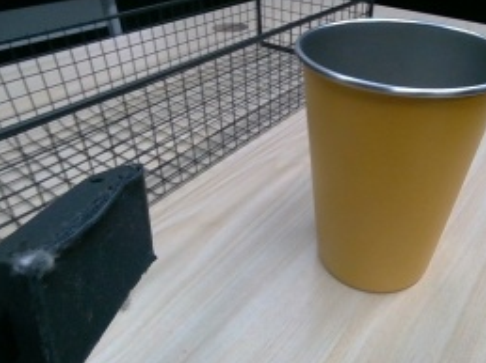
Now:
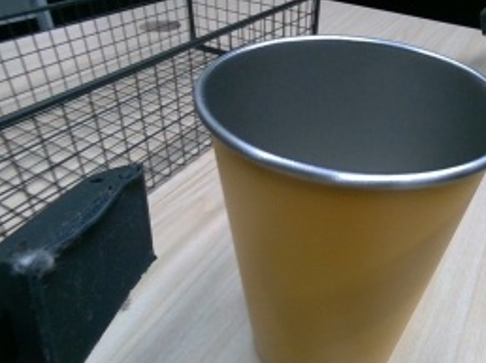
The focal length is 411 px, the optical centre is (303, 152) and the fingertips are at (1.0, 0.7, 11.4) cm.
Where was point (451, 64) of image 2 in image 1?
[475, 37]
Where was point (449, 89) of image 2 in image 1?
[474, 55]
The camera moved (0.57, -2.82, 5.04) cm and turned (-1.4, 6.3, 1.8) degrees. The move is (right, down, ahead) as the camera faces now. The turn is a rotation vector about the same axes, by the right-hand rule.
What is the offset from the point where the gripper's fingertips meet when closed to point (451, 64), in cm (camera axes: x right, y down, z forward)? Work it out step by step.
Match in image 1: (475, 37)
Lens distortion: small
Without the rotation = (475, 37) rotated by (1.4, -6.3, -1.8) degrees = (421, 26)
Disparity in y = 26 - 64 = -38 px
Pixels from centre = 26 - 152 = -126 px
Depth = (focal length * move down - pixels from centre * move ahead) / disparity = (411 * (-2.82) - (-126) * 5.04) / (-38) = (-1159.02 - (-635.04)) / (-38) = -523.98 / (-38) = 13.8 cm
Right of the camera = (x - centre x) * depth / focal length = (451 - 303) * 13.8 / 411 = 5.0 cm
Down from the camera = (y - centre y) * depth / focal length = (64 - 152) * 13.8 / 411 = -3.0 cm
From the fingertips = (right, down, depth) - fingertips = (5.0, -3.0, 13.8) - (1.0, 0.7, 11.4) = (4.0, -3.7, 2.4) cm
Would closing now pinch that exact spot? no
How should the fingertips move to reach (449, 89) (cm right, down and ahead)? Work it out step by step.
Match in image 1: (474, 55)
Lens distortion: small
Without the rotation = (474, 55) rotated by (1.4, -6.3, -1.8) degrees = (421, 44)
Disparity in y = 44 - 89 = -45 px
Pixels from centre = 44 - 152 = -108 px
Depth = (focal length * move down - pixels from centre * move ahead) / disparity = (411 * (-2.82) - (-108) * 5.04) / (-45) = (-1159.02 - (-544.32)) / (-45) = -614.7 / (-45) = 13.7 cm
Right of the camera = (x - centre x) * depth / focal length = (449 - 303) * 13.7 / 411 = 4.9 cm
Down from the camera = (y - centre y) * depth / focal length = (89 - 152) * 13.7 / 411 = -2.1 cm
From the fingertips = (right, down, depth) - fingertips = (4.9, -2.1, 13.7) - (1.0, 0.7, 11.4) = (3.9, -2.8, 2.3) cm
Would closing now pinch that exact spot? no
